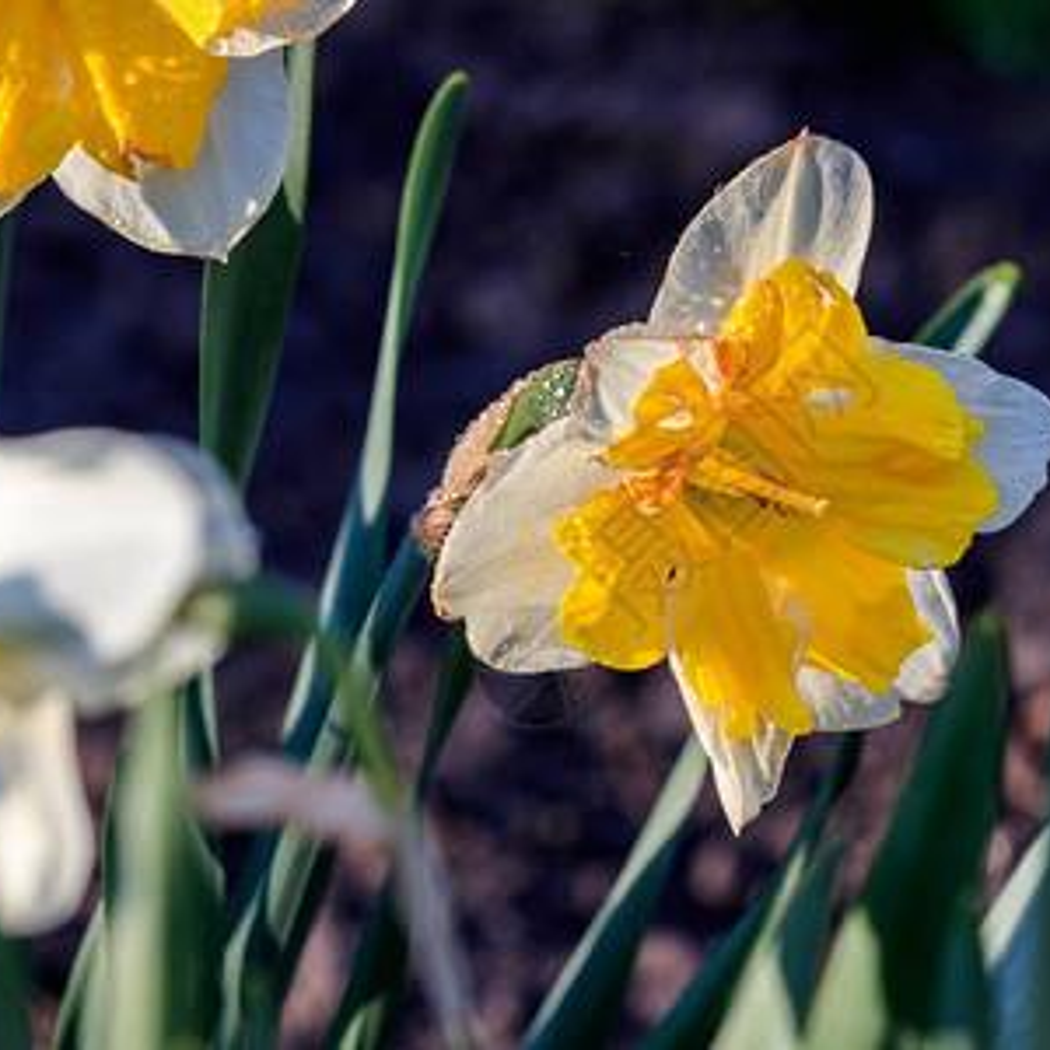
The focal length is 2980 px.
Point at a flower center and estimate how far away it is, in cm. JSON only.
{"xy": [775, 509], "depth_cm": 38.4}
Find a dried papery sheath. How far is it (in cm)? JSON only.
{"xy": [491, 446], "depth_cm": 38.5}
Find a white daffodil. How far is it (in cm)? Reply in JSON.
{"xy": [757, 484], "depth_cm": 37.4}
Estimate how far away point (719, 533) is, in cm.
38.1
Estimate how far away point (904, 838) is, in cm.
31.8
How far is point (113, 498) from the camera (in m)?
0.268
